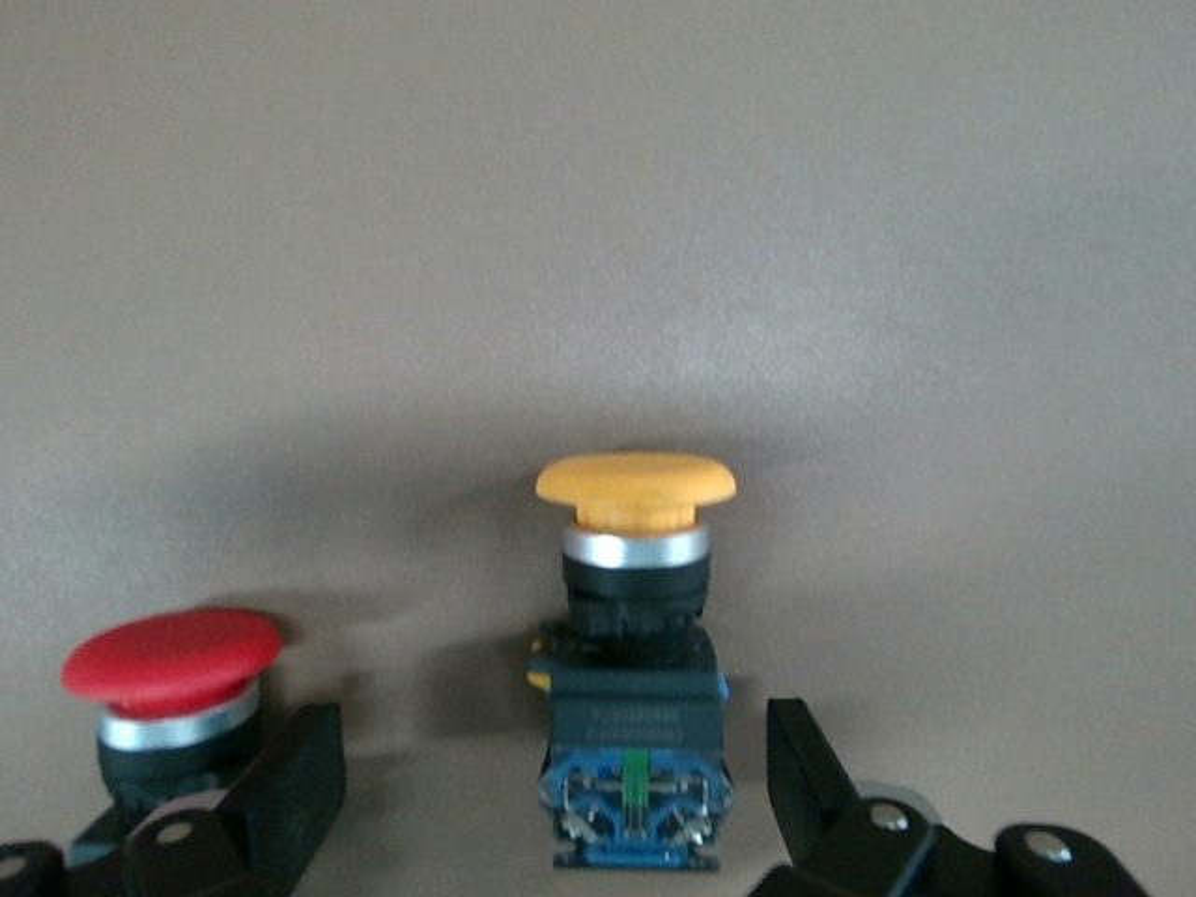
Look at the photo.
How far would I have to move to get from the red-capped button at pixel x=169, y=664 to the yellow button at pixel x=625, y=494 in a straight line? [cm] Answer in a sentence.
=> As the crow flies, the red-capped button at pixel x=169, y=664 to the yellow button at pixel x=625, y=494 is 9.7 centimetres.
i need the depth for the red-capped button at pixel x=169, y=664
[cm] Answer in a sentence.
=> From the lens, the red-capped button at pixel x=169, y=664 is about 14.3 centimetres away.
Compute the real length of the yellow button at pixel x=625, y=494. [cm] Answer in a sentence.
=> The real-world length of the yellow button at pixel x=625, y=494 comes to approximately 3.9 centimetres.
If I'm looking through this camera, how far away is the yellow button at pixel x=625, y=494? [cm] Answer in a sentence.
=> The distance from the camera to the yellow button at pixel x=625, y=494 is 14.0 centimetres.
